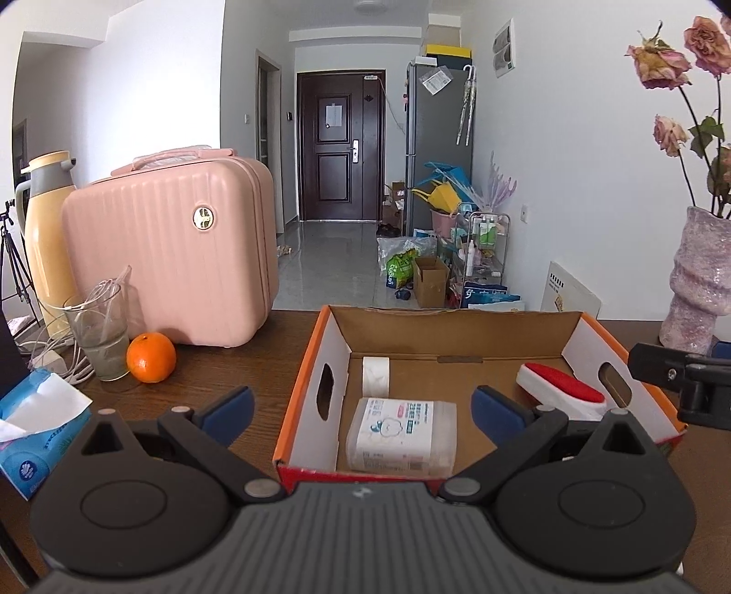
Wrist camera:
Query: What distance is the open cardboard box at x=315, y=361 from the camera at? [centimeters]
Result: 29.9 cm
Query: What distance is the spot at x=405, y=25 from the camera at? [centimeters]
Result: 312.0 cm
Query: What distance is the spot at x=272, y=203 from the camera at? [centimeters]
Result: 44.2 cm
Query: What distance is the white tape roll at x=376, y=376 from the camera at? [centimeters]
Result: 32.2 cm
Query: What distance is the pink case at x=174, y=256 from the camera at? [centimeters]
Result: 35.4 cm
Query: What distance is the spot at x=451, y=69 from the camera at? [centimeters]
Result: 232.5 cm
